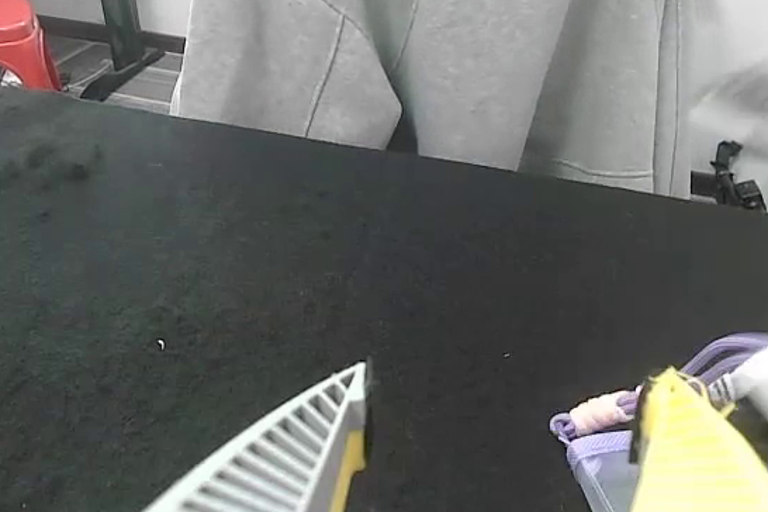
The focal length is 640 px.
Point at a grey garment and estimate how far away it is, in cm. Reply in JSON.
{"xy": [509, 2], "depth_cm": 65.0}
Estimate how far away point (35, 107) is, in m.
0.543
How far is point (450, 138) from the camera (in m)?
0.725
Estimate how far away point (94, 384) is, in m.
0.343
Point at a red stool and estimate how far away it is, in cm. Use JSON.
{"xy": [9, 40], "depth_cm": 153.9}
